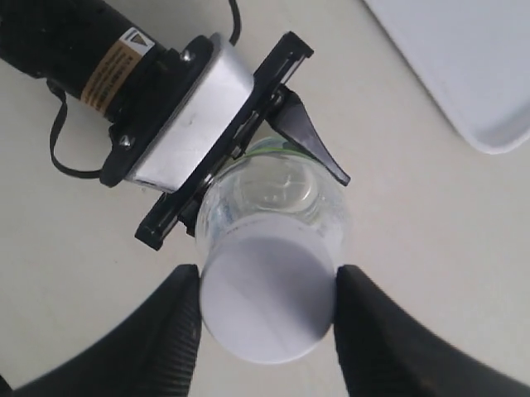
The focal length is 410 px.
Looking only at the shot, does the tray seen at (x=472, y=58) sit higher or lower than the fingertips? Higher.
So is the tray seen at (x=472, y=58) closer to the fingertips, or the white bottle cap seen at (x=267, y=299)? The white bottle cap.
